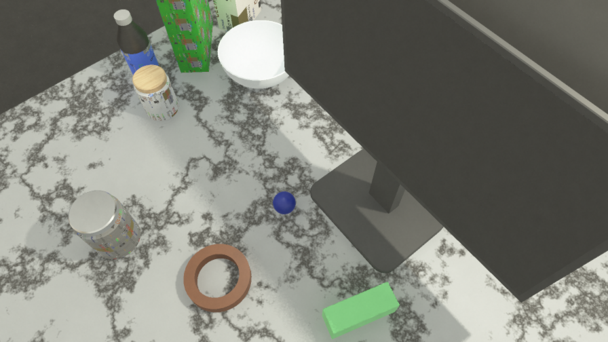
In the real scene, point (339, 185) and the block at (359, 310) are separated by 24.9 centimetres, point to point.
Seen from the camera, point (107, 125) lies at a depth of 96.2 centimetres.
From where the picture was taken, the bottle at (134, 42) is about 89.6 centimetres away.
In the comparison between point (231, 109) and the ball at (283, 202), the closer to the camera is the ball at (283, 202).
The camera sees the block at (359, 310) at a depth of 72.1 centimetres.
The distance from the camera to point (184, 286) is 76.7 centimetres.
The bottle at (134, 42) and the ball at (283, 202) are 43.6 centimetres apart.
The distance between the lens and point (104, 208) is 73.2 centimetres.
